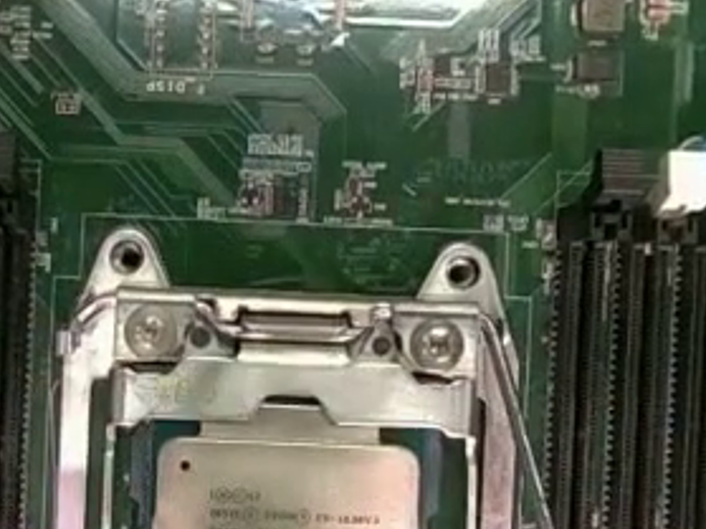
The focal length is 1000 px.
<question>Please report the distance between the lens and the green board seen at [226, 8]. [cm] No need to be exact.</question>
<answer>Looks like 17 centimeters.</answer>
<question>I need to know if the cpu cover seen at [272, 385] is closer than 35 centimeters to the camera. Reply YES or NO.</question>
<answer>YES</answer>
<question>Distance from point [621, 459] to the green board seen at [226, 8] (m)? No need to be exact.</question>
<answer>They're about 0.10 meters apart.</answer>
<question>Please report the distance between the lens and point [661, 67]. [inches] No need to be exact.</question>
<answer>I'd say 7 inches.</answer>
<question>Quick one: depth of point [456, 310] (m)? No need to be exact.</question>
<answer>0.17 meters, roughly.</answer>
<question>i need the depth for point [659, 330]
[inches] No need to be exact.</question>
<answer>Maybe 7 inches.</answer>
